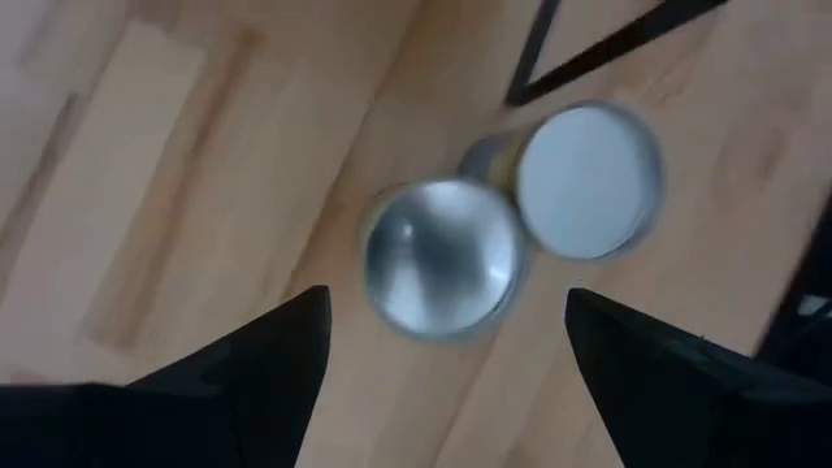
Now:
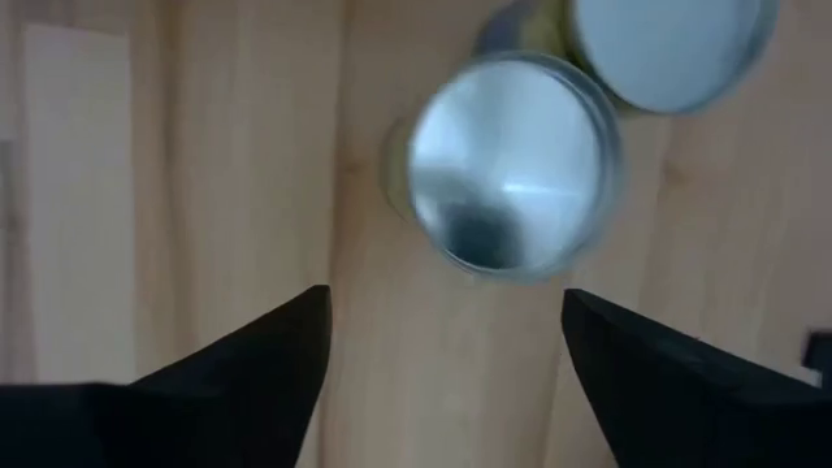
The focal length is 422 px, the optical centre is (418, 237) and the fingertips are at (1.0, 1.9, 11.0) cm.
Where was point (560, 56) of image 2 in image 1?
[504, 193]
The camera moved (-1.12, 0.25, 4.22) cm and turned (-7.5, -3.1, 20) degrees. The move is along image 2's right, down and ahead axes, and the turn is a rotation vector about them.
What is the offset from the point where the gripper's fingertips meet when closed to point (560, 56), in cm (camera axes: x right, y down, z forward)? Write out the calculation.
Match in image 1: (504, 193)
Lens distortion: small
Without the rotation = (504, 193) rotated by (7.5, 3.1, -20) degrees = (499, 104)
Parallax in x = 499 - 560 = -61 px
Pixels from centre = 499 - 418 = 81 px
Depth = (focal length * move right - pixels from centre * move ahead) / parallax = (422 * (-1.12) - 81 * 4.22) / (-61) = (-472.64 - 341.82) / (-61) = -814.46 / (-61) = 13.4 cm
Right of the camera = (x - centre x) * depth / focal length = (560 - 418) * 13.4 / 422 = 4.5 cm
Down from the camera = (y - centre y) * depth / focal length = (56 - 237) * 13.4 / 422 = -5.7 cm
Offset = (right, down, depth) - fingertips = (4.5, -5.7, 13.4) - (1.0, 1.9, 11.0) = (3.5, -7.6, 2.4) cm
Between the fingers? no
